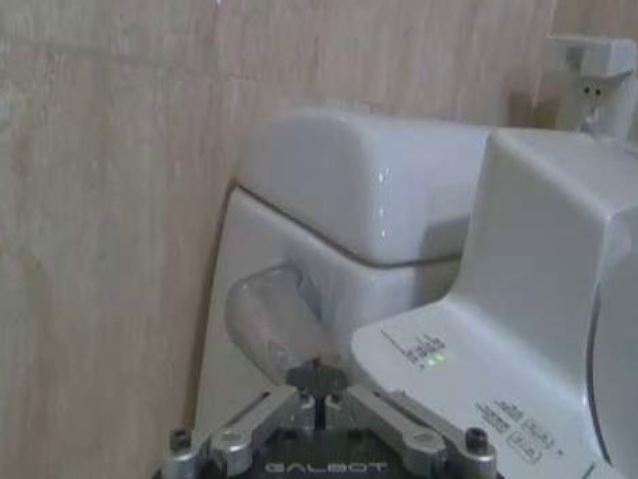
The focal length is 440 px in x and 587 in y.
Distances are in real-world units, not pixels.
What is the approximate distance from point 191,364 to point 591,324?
0.31 metres

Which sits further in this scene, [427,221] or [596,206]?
[427,221]

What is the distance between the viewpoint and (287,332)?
0.24 m

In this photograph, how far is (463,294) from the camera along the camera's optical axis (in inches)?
9.95

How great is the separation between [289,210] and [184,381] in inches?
6.74

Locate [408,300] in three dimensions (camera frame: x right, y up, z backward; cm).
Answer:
(5.6, -2.9, -28.3)

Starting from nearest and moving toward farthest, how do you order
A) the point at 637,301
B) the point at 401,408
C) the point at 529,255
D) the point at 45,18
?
1. the point at 401,408
2. the point at 637,301
3. the point at 529,255
4. the point at 45,18

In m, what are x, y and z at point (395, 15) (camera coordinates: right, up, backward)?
(0.086, 0.192, -0.510)

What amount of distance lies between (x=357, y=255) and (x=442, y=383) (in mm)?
92

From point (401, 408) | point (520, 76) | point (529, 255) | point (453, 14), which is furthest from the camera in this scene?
point (520, 76)

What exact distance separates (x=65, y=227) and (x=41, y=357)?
7.2 centimetres

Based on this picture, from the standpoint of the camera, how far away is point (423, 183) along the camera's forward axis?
28.9 cm

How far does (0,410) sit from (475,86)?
2.126 feet

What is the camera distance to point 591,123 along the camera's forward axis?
2.414ft

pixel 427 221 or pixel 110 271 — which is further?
pixel 110 271

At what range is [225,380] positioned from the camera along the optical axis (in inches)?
14.16

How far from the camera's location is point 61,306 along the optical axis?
1.008 ft

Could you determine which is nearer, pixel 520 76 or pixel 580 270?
pixel 580 270

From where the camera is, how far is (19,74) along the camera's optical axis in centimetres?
26.4

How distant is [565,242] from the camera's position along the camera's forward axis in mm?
213

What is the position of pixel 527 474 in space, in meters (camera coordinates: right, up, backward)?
(0.075, -0.064, -0.163)

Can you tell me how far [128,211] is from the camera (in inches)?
12.99

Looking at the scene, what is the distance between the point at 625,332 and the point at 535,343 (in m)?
0.04
